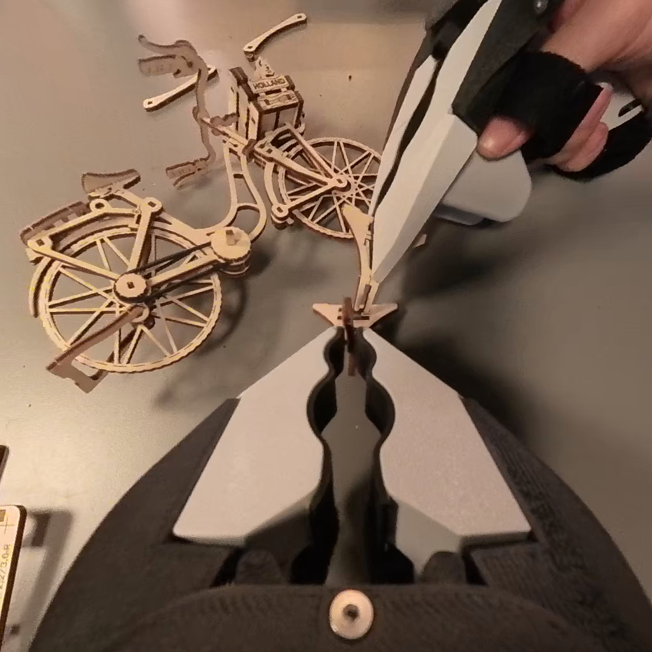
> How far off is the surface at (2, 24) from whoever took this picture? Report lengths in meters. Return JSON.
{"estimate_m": 0.351}
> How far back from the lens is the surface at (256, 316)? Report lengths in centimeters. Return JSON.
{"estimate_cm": 18.3}
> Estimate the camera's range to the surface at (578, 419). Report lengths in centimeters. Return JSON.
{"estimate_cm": 13.8}
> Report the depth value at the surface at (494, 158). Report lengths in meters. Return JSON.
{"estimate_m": 0.148}
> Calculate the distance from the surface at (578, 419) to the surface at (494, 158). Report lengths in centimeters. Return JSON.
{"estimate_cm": 11.1}
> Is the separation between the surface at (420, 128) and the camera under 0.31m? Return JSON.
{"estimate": true}
